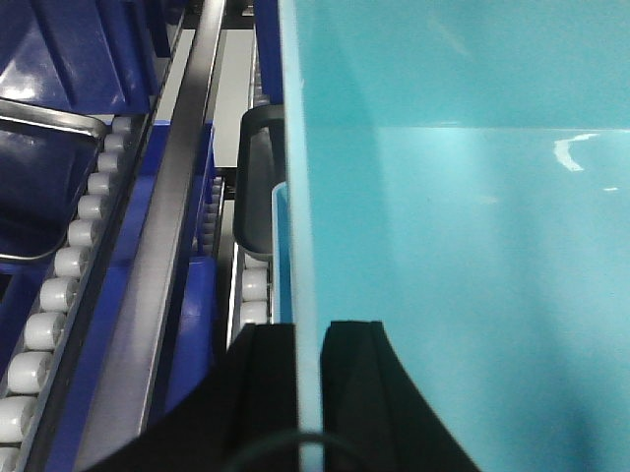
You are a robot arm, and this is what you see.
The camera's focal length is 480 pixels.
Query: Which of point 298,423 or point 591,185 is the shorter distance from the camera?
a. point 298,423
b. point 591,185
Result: a.
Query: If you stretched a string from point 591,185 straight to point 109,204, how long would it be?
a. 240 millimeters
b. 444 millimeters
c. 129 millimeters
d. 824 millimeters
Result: b.
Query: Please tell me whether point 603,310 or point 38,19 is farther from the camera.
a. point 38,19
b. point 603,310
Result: a.
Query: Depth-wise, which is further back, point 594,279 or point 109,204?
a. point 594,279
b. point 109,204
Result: b.
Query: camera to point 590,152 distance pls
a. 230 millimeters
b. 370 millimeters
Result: a.
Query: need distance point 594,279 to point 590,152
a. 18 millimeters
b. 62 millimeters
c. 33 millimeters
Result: b.
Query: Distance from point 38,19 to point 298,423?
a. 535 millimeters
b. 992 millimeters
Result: a.
